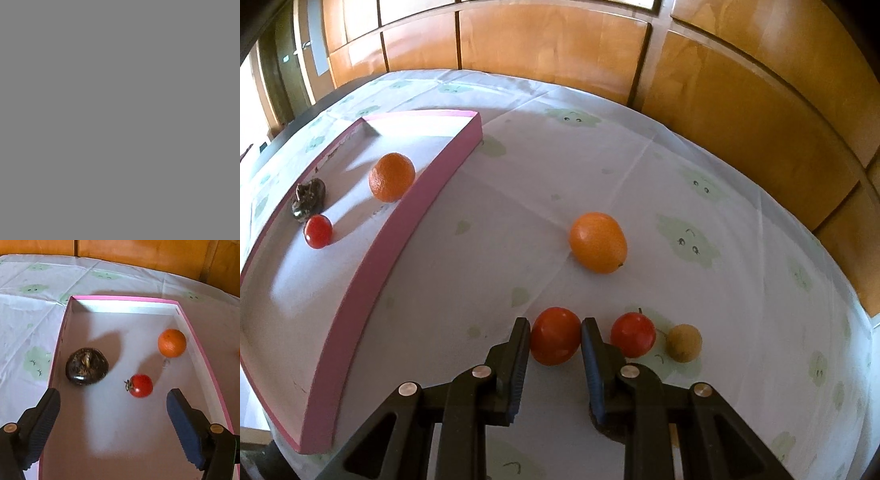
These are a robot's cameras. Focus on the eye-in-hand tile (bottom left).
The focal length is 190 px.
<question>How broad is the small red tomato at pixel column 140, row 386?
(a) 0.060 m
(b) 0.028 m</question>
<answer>(b)</answer>
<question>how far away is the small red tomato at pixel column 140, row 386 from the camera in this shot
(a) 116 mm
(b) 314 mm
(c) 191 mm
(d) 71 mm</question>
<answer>(c)</answer>
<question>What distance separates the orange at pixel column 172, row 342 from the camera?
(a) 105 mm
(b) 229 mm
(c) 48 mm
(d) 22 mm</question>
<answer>(b)</answer>
